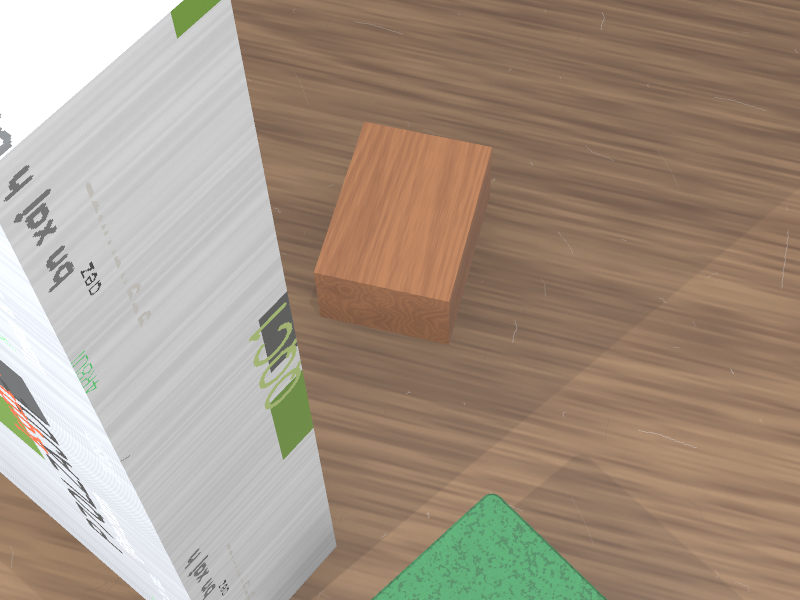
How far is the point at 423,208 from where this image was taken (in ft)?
1.74

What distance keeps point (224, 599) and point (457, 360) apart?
141 mm

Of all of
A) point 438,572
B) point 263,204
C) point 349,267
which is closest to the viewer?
point 263,204

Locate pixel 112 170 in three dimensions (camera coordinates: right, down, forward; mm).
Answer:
(-50, -23, 254)

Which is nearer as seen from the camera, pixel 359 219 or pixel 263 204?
pixel 263 204

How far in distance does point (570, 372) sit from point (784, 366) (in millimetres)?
78

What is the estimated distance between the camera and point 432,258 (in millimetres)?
519

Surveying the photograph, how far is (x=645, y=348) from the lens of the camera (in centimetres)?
53.6

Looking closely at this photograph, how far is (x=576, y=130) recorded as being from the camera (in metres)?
0.58

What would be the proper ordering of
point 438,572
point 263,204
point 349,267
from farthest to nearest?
point 349,267 > point 438,572 > point 263,204

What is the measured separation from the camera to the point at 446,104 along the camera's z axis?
59.3 cm

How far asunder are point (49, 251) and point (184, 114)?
0.04 metres

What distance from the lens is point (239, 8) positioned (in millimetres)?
620

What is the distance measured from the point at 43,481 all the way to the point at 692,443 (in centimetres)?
22.6

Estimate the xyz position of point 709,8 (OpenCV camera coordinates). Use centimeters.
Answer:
(13.1, -12.3, 61.3)

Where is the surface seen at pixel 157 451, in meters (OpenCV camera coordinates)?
(-0.056, 0.035, 0.337)

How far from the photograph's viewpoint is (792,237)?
1.830 ft

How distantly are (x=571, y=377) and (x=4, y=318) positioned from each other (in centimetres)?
27.8

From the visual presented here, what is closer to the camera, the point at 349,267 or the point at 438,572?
the point at 438,572

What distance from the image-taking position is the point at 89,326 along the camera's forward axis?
0.28 m

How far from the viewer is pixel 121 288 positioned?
0.28 m

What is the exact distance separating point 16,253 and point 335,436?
28.7 cm
